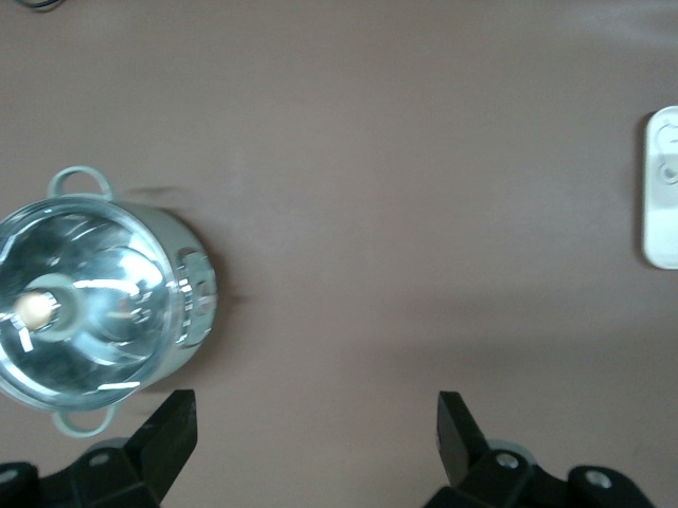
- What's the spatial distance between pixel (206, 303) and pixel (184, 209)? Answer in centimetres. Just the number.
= 16.4
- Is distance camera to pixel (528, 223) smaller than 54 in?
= Yes
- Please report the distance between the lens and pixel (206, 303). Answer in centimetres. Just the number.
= 49.6
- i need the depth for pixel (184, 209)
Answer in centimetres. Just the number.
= 58.3
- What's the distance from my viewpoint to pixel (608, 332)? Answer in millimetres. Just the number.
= 567
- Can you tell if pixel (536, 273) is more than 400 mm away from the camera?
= Yes
